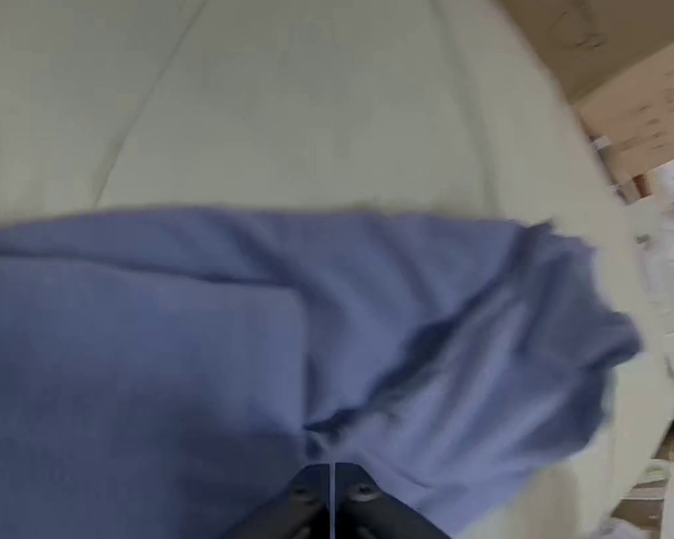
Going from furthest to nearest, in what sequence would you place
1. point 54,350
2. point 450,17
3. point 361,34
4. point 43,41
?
point 450,17 → point 361,34 → point 43,41 → point 54,350

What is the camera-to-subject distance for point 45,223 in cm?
9.8

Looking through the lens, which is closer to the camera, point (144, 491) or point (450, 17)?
point (144, 491)

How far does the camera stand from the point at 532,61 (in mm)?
573

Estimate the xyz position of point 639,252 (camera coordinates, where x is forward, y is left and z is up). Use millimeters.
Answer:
(562, -555, 48)

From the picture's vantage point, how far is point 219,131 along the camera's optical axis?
0.146 metres

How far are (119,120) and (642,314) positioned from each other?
650mm

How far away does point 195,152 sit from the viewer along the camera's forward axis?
13.7cm

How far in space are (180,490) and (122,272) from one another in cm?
7.1

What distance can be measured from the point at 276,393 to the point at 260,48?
0.168 m

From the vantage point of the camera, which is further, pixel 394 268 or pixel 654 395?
pixel 654 395

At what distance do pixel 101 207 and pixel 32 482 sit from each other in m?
0.089

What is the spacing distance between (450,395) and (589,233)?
1.136ft

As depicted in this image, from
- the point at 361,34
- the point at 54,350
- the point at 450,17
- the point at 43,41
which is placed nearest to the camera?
the point at 54,350

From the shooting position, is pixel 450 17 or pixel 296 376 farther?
pixel 450 17

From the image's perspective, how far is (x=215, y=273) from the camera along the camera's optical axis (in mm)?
128

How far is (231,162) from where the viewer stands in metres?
0.145

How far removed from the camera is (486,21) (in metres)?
0.493

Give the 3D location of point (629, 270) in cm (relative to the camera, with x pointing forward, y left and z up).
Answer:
(47.8, -44.8, 1.1)

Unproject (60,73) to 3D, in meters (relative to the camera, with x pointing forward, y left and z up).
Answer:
(0.114, 0.108, 0.081)

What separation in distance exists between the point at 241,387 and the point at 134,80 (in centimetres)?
12.9

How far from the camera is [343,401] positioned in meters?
0.139

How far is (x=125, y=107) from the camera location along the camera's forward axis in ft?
0.413
